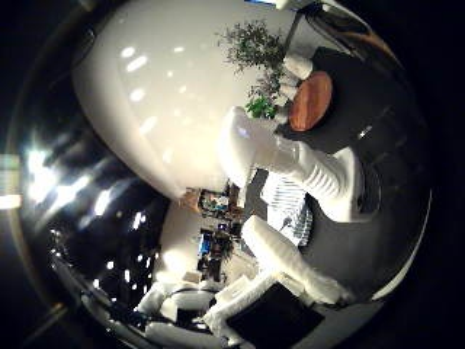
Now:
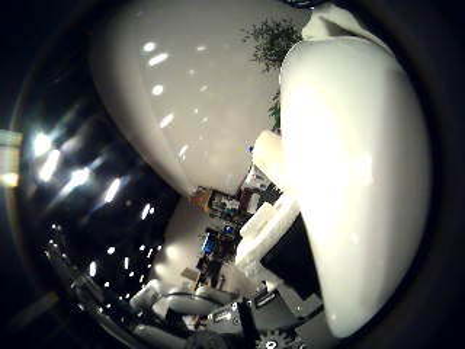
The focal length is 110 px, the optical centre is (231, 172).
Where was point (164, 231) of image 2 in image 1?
[159, 238]
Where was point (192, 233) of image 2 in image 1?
[187, 235]
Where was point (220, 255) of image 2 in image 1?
[218, 253]
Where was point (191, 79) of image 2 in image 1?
[169, 81]
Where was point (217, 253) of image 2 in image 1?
[214, 252]
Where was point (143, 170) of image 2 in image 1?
[130, 180]
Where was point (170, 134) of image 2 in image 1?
[153, 139]
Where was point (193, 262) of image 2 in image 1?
[193, 265]
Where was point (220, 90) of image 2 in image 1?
[198, 91]
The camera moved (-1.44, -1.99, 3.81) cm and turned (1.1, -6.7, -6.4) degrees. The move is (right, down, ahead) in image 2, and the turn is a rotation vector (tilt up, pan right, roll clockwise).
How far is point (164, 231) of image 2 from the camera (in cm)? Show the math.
Same point in image 1: (159, 238)
Lens distortion: too large to triangulate
Estimated depth: about 511.5 cm
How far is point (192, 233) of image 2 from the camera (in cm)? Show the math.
Same point in image 1: (187, 235)
Lens distortion: too large to triangulate
Estimated depth: about 521.6 cm
